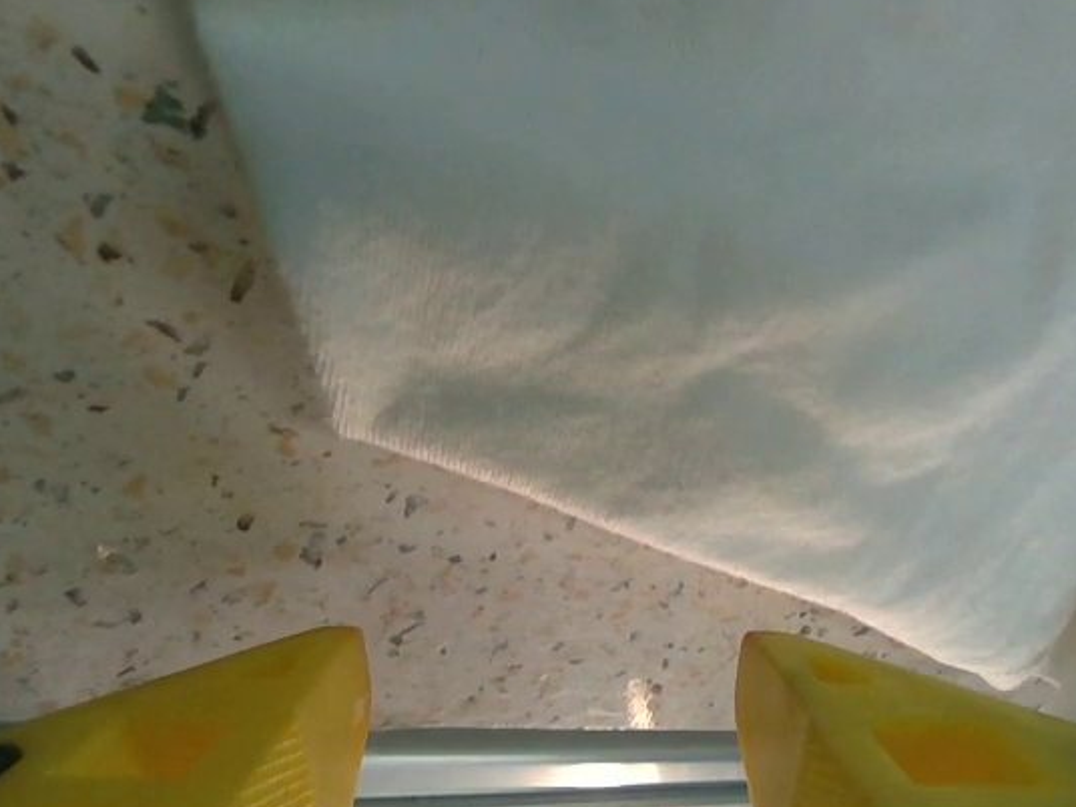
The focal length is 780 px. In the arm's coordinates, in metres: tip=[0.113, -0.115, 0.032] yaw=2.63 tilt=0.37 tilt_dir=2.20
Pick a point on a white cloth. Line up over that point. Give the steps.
White cloth: pixel (743, 233)
Spot straight below the gripper: (496, 534)
Offset right in the picture: about 0.033 m
Offset up in the picture: about 0.041 m
Picture right, in the arm's axes = (cos(yaw), sin(yaw)) = (cos(2.63), sin(2.63)) = (-0.872, 0.490)
Picture up, in the arm's axes = (-sin(yaw), cos(yaw)) = (-0.490, -0.872)
Move = offset right * picture right + offset up * picture up = 0.033 * (-0.872, 0.490) + 0.041 * (-0.490, -0.872) = (-0.049, -0.020) m
New position = tip + move = (0.113, -0.115) + (-0.049, -0.020) = (0.064, -0.135) m
Length of the move = sqrt((-0.049)^2 + (-0.020)^2) = 0.053 m
Lined up already (within 0.02 m)? 0.053 >= 0.02, so no
